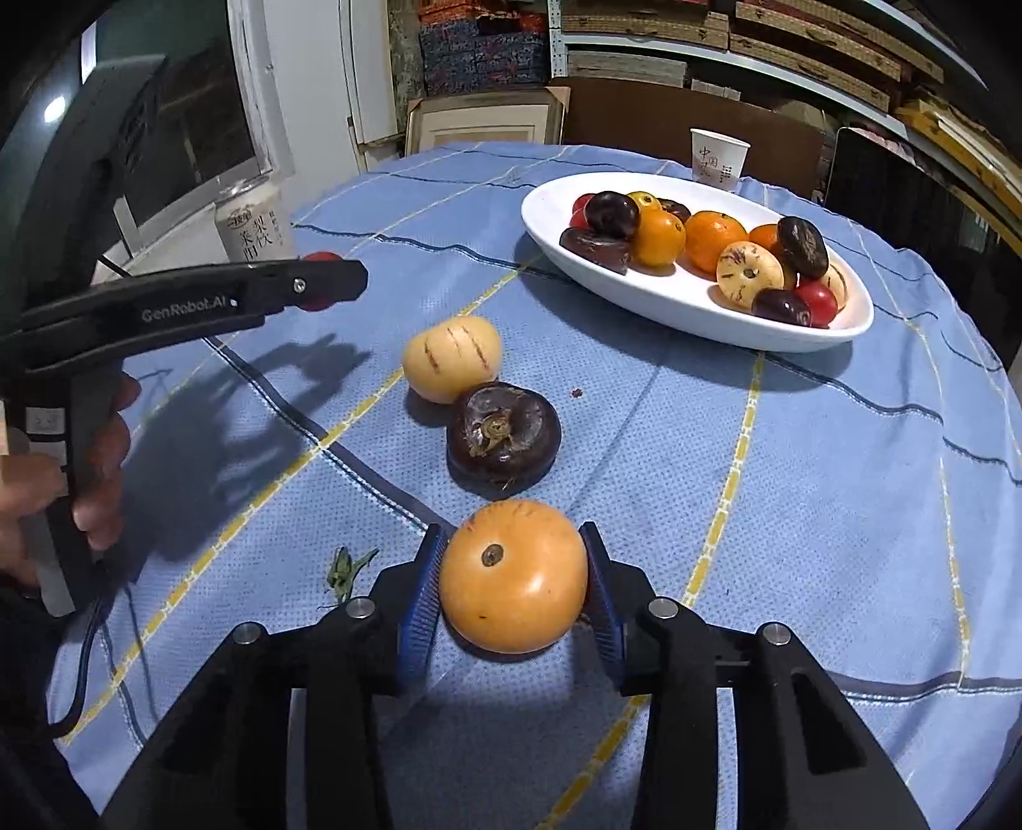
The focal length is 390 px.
From the camera's view, to reach the white oval dish at column 671, row 313, which way must the orange fruit at column 511, row 575 travel horizontally?
Right
Up or down in the image: which way must the white oval dish at column 671, row 313 move to reach the green stem scrap at column 345, row 569?
Down
In terms of the image's left and right, which way does the green stem scrap at column 345, row 569 go to reach the orange fruit at column 511, row 575?
Right
To end up at the orange fruit at column 511, row 575, does the white oval dish at column 671, row 313 have to move farther from the camera or closer to it?
Closer
From what you can see, is the pale yellow fruit at column 452, row 358 too wide to fit between fingers opened to 2 inches? Return a boolean.
False
In this photo, which way must the orange fruit at column 511, row 575 travel vertically to reach the dark purple fruit at column 503, row 435: up or down?
Up
From the camera's view, to reach the white oval dish at column 671, row 313, which way must the pale yellow fruit at column 452, row 358 travel horizontally?
Right
